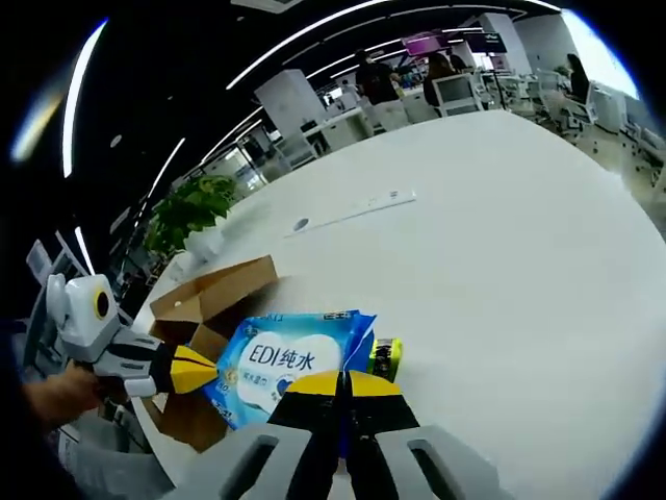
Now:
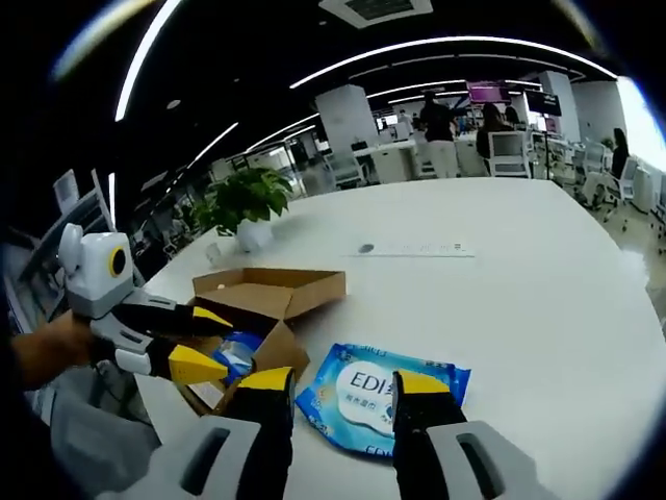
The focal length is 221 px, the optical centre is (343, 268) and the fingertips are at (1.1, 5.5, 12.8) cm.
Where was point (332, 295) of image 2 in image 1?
[260, 281]
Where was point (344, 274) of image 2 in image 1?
[270, 258]
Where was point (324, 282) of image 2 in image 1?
[243, 272]
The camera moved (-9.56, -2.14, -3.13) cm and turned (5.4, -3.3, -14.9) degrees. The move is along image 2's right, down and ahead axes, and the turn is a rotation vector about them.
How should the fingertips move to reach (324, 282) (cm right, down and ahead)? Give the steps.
Same point in image 1: (243, 272)
Lens distortion: too large to triangulate
Estimated depth ≈ 32.0 cm
Right of the camera = (x - centre x) · depth / focal length = (324 - 343) · 32.0 / 221 = -2.8 cm
Down from the camera = (y - centre y) · depth / focal length = (282 - 268) · 32.0 / 221 = 2.0 cm
From the fingertips = (right, down, depth) - fingertips = (-2.8, 2.0, 32.0) - (1.1, 5.5, 12.8) = (-3.9, -3.5, 19.2) cm
Between the fingers? no
